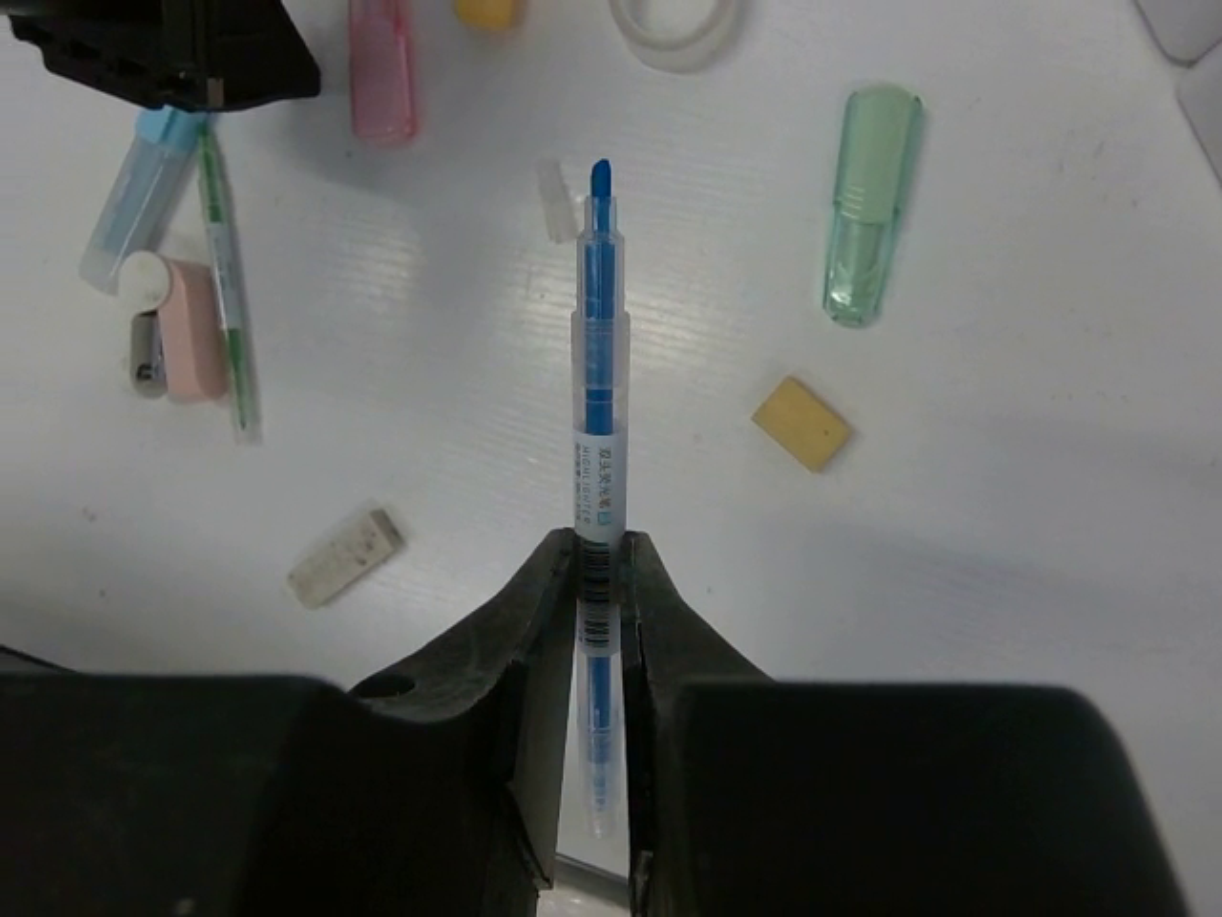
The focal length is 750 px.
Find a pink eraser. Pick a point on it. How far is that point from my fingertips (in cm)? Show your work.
Where the fingertips would meet: at (598, 549), depth ≈ 14.9 cm
Pink eraser: at (176, 287), depth ≈ 32.3 cm
Forward = object depth - fingertip depth = 32.3 - 14.9 = 17.4 cm
Right of the fingertips ≈ -19.0 cm
Down from the fingertips ≈ -9.1 cm
Total distance = √(forward² + right² + down²) = √(17.4² + (-19.0)² + (-9.1)²) = 27.3 cm
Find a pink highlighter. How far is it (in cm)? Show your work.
Location: (379, 39)
Edge pixels: (350, 74), (411, 71)
Size in the image = √((411 - 350)² + (74 - 71)²) = 61 px
True size ≈ 2.7 cm
Distance from the camera = focal length · true size / size in the image = 750 · 2.7 / 61 = 33.2 cm
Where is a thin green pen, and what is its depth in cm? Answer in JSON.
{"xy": [231, 304], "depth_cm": 33.9}
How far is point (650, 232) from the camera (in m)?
0.302
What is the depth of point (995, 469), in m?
0.282
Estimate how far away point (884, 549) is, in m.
0.293
